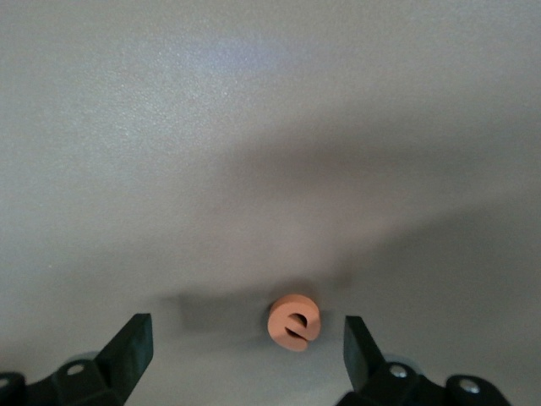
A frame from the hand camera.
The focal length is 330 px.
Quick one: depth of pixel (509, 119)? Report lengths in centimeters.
13.9 cm
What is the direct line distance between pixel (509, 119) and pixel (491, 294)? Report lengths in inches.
3.2 in
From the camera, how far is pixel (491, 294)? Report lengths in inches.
6.2 in
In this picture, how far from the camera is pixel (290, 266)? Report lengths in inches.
6.3 in
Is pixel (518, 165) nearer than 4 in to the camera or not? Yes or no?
No
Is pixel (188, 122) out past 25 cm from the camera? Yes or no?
No
